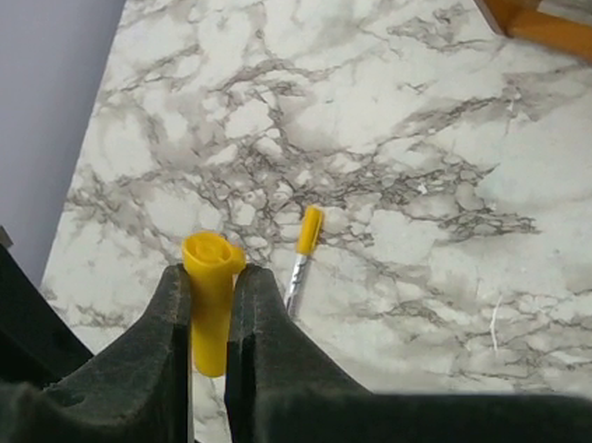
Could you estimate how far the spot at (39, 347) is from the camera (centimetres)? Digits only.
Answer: 19.3
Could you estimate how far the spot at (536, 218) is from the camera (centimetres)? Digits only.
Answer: 42.3
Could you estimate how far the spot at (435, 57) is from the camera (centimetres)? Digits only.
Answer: 49.6
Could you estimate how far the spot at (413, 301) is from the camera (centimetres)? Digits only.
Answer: 45.6
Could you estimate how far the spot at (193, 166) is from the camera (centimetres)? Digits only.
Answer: 62.1
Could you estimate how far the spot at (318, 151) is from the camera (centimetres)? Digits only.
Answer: 53.7
